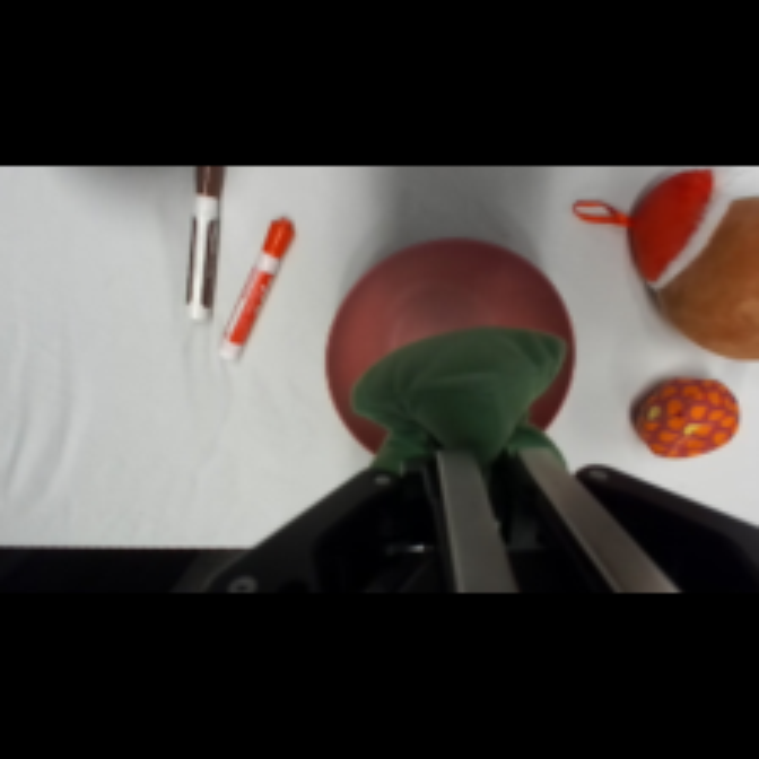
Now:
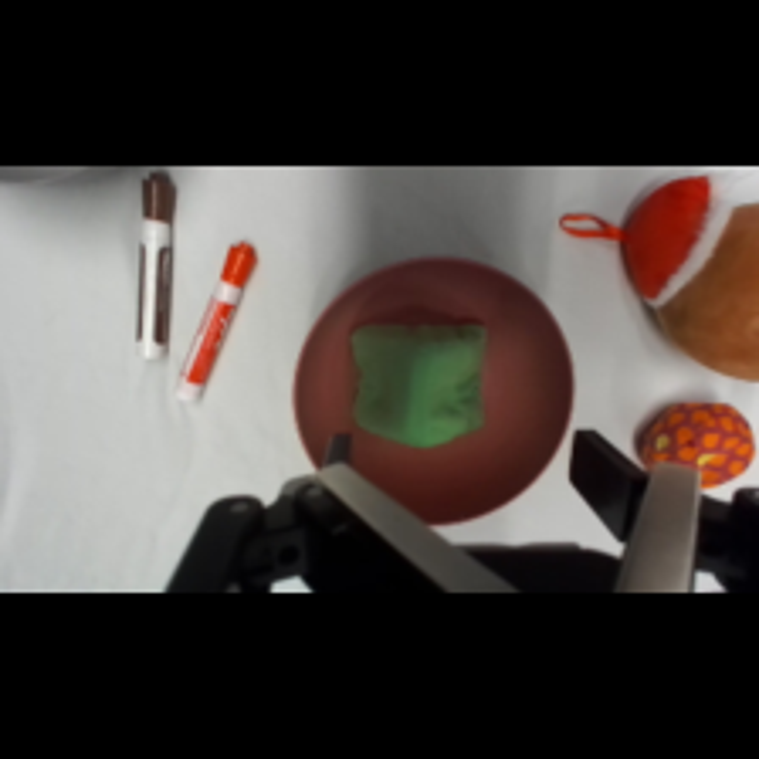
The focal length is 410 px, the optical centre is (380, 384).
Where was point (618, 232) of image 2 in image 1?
[626, 218]
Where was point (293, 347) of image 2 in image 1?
[323, 314]
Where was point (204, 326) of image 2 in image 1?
[246, 293]
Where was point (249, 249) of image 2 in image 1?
[288, 224]
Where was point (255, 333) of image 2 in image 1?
[291, 301]
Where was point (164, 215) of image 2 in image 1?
[214, 191]
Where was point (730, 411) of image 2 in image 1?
[718, 387]
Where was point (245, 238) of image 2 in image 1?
[285, 215]
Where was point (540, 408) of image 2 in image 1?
[544, 377]
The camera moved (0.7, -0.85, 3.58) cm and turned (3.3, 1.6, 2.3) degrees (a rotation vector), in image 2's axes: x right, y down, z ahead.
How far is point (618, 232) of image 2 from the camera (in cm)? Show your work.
Same point in image 1: (626, 218)
Lens distortion: small
With the camera's turn undone = (626, 218) rotated by (-3.3, -1.6, -2.3) degrees = (600, 238)
Shift in x = 600 - 618 = -18 px
Pixels from centre = 600 - 380 = 220 px
Depth = (focal length × move right - pixels from centre × move ahead) / shift = (410 × 0.7 - 220 × 3.58) / (-18) = (287 - 787.6) / (-18) = -500.6 / (-18) = 27.8 cm
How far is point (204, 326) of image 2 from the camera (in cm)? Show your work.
Same point in image 1: (246, 293)
Lens distortion: small
With the camera's turn undone = (246, 293) rotated by (-3.3, -1.6, -2.3) degrees = (232, 322)
Shift in x = 232 - 204 = 28 px
Pixels from centre = 232 - 380 = -148 px
Depth = (focal length × move right - pixels from centre × move ahead) / shift = (410 × 0.7 - (-148) × 3.58) / 28 = (287 - (-529.84)) / 28 = 816.84 / 28 = 29.2 cm
